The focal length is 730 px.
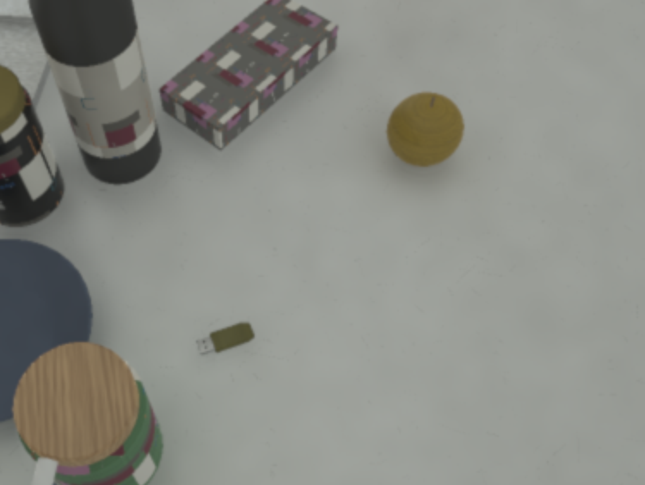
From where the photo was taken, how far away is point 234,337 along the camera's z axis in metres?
0.584

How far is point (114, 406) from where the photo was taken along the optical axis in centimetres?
44.0

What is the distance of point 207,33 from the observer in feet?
2.538

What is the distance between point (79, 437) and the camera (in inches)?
16.83

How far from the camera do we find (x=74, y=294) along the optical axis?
0.584 metres

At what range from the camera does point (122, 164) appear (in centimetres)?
64.3

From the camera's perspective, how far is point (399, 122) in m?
0.657

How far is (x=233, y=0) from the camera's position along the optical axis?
80.1cm
